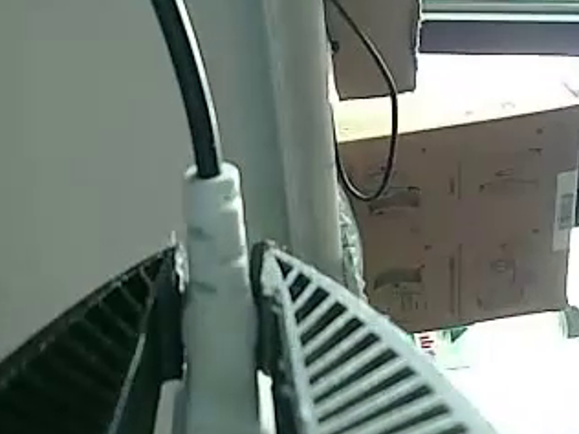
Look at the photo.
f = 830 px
camera depth of the point at (295,290): 122 mm
depth reading for the point at (383,94): 499 mm
measured depth of the point at (418,176): 583 mm
range to the point at (88,162): 467 mm
